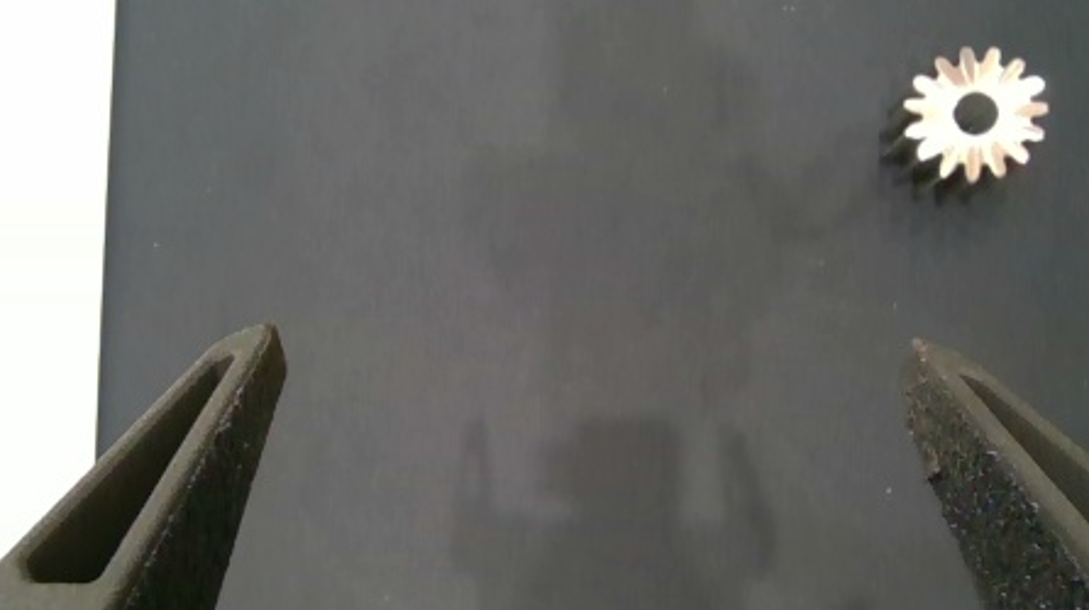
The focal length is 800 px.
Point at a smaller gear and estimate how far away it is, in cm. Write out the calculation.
Position in the image: (968, 128)
Endpoints: (965, 181), (973, 49)
Apparent span = sqrt((973 - 965)^2 + (181 - 49)^2) = 132 px
Real span ≈ 5.0 cm
Distance from the camera = focal length * real span / apparent span = 800 * 5.0 / 132 = 30.3 cm
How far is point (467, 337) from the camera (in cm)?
34.9
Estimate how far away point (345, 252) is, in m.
0.36
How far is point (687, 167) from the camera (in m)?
0.34
